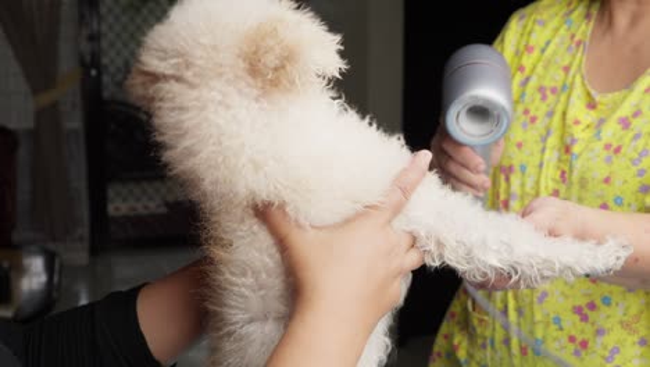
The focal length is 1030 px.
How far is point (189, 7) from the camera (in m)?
0.98
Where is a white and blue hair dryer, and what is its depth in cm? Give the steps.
Location: (477, 98)
Endpoints: (475, 43), (488, 173)
Size in the image = √((488 - 475)² + (173 - 43)²) = 131 px
Actual size ≈ 14.0 cm
Depth = focal length · actual size / size in the image = 1030 · 14.0 / 131 = 110.1 cm
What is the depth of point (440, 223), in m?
1.01
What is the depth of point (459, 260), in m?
1.01
